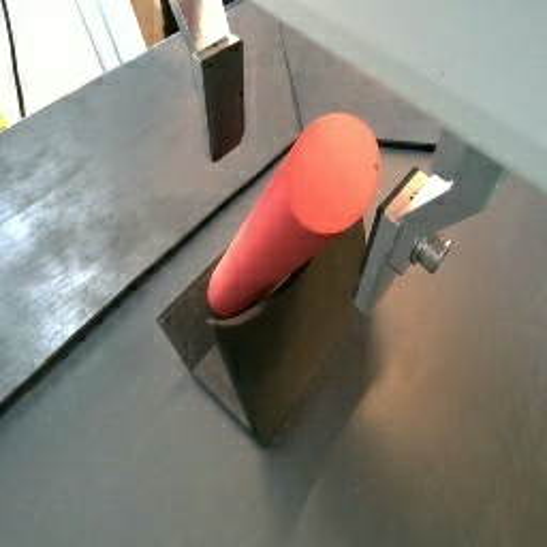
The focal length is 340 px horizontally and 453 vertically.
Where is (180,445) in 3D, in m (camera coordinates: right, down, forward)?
(-0.056, 0.083, 0.216)

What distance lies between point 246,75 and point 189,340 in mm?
354

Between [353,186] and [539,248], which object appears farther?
[539,248]

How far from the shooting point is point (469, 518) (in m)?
0.144

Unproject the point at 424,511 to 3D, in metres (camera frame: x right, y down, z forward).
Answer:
(0.072, 0.081, 0.151)

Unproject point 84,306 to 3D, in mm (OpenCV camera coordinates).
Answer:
(-186, 23, 338)

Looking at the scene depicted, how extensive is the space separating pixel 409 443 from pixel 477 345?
64mm

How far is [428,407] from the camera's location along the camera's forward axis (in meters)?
0.181

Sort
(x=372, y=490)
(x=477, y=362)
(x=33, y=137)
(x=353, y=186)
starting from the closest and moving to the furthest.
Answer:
(x=353, y=186) < (x=372, y=490) < (x=477, y=362) < (x=33, y=137)

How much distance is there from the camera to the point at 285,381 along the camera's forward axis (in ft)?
0.648

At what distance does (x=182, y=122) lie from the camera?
43.4 centimetres

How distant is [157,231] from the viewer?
1.257 feet

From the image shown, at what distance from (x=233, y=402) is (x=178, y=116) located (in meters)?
0.323

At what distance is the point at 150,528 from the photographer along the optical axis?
0.613 ft

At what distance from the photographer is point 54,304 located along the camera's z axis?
33.0 cm

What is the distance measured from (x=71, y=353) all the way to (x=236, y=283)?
0.718 feet

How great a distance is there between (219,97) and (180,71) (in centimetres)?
34.7

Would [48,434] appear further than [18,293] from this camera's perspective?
No

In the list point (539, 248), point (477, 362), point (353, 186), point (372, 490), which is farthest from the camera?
point (539, 248)

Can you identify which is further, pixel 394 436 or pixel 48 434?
pixel 48 434

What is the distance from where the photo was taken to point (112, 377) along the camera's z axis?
0.930 feet

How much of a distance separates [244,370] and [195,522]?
70 mm

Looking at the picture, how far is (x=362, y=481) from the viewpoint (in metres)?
0.168
